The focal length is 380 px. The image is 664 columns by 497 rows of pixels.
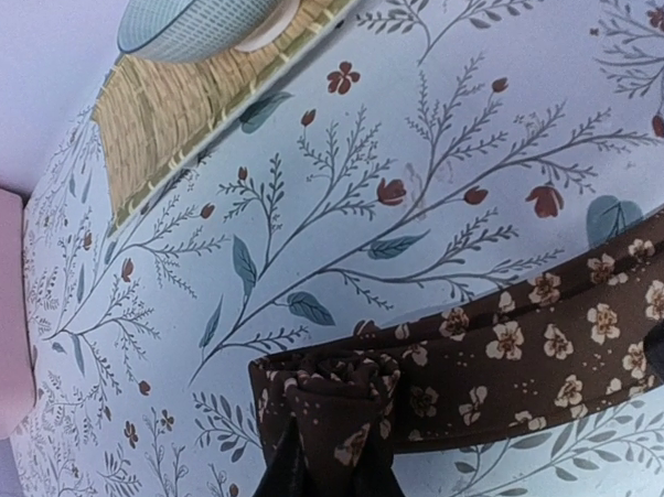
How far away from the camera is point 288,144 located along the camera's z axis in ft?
0.539

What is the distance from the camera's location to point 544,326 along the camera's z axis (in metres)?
0.097

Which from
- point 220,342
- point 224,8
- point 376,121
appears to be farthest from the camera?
point 220,342

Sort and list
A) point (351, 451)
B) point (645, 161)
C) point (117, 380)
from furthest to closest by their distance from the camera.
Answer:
point (117, 380)
point (645, 161)
point (351, 451)

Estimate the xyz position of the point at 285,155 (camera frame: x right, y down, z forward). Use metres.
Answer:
(-0.021, -0.041, 0.164)

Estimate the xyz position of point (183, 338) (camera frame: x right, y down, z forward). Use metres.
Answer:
(-0.076, 0.047, 0.179)

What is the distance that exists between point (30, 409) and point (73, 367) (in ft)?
0.473

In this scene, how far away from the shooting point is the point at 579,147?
0.105 metres

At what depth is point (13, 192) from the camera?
380mm

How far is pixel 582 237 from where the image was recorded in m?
0.101

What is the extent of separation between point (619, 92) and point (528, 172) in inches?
1.91

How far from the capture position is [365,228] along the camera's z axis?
0.139 m

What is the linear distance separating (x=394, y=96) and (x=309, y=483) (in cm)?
13.6

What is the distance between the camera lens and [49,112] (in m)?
0.326

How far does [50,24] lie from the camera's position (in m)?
0.249

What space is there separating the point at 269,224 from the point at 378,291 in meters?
0.059

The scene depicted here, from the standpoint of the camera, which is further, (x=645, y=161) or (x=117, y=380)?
(x=117, y=380)

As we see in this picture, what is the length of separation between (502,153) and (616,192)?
4.2 cm

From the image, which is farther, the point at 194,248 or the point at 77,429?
the point at 77,429

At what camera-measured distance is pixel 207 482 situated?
0.159 m

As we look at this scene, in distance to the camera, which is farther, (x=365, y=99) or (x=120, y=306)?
(x=120, y=306)

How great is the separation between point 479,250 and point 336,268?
0.053 metres

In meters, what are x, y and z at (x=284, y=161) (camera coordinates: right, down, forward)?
(-0.021, -0.039, 0.164)
